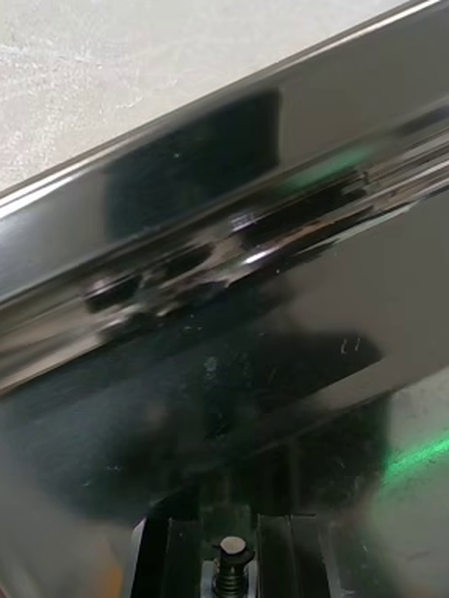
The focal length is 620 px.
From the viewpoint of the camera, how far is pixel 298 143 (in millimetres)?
70

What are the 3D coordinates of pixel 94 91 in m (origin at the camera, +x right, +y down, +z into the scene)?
(-0.021, -0.033, 0.096)

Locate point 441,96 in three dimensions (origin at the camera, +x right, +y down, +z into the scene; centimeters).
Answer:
(2.5, -2.4, 6.9)

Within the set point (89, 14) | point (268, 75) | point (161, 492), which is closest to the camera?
point (268, 75)

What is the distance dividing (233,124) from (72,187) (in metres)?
0.020

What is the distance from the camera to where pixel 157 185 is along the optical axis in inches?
2.75

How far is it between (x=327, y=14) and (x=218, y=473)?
0.265 ft

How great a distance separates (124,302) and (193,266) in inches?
0.51

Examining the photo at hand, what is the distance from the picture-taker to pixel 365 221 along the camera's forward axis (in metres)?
0.102

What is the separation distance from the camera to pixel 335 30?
9.6 centimetres

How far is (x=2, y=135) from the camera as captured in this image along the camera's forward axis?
0.320ft

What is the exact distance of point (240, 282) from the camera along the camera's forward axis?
104mm

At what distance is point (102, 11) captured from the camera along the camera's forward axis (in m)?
0.093

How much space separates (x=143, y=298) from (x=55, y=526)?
0.151 ft

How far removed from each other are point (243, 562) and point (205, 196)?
0.063 m

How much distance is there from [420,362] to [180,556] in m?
0.051

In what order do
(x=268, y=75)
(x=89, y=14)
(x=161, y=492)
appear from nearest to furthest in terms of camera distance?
(x=268, y=75), (x=89, y=14), (x=161, y=492)

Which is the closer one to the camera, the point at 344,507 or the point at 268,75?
the point at 268,75

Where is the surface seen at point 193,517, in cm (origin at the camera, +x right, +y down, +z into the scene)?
(-0.6, 3.9, 11.5)

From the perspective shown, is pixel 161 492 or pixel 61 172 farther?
pixel 161 492

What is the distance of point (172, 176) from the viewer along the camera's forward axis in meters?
0.070

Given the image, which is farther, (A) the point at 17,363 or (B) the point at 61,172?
(A) the point at 17,363

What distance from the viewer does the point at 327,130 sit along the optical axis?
0.070 meters
